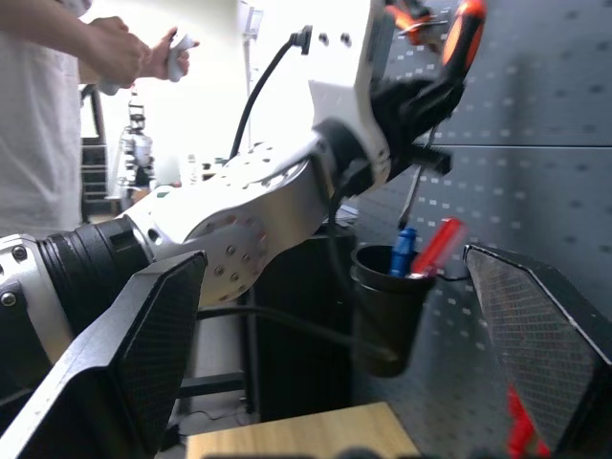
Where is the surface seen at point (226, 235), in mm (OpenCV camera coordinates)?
(-38, 3, 194)

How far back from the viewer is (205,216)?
0.608 ft

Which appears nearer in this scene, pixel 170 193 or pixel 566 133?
pixel 170 193

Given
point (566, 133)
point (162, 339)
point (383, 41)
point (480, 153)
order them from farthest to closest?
1. point (480, 153)
2. point (566, 133)
3. point (383, 41)
4. point (162, 339)

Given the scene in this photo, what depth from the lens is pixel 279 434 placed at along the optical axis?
532 mm

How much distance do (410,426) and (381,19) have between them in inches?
20.71

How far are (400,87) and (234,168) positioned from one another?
117 millimetres

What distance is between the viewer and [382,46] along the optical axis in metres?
0.204

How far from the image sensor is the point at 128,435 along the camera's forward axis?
0.066 meters

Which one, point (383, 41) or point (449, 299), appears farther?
point (449, 299)

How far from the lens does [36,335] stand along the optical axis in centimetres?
15.3

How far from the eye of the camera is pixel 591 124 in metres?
0.257

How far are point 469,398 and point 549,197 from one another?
23.3 cm

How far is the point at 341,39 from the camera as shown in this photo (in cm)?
20.1

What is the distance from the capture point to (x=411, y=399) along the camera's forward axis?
51.9cm

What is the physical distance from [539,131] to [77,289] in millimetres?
332

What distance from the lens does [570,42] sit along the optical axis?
0.862ft

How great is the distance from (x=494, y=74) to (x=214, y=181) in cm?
27.0

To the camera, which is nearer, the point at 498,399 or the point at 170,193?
the point at 170,193

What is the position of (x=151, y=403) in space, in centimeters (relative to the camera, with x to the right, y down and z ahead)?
(-2.8, 3.3, 7.0)

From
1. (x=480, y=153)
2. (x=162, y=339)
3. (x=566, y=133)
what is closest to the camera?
(x=162, y=339)

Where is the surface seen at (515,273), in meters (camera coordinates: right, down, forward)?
(0.047, 0.010, 0.081)

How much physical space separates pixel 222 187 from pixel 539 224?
25.0cm
